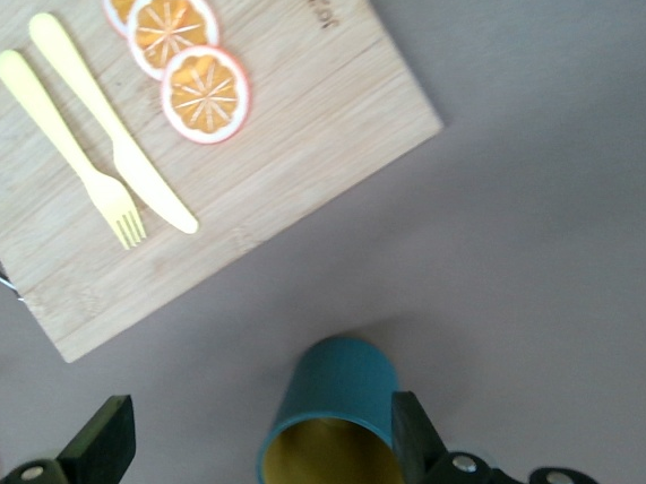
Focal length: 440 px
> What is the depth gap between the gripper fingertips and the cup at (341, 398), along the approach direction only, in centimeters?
6.9 cm
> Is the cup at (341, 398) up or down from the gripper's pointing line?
down
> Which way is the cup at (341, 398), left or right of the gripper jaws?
right
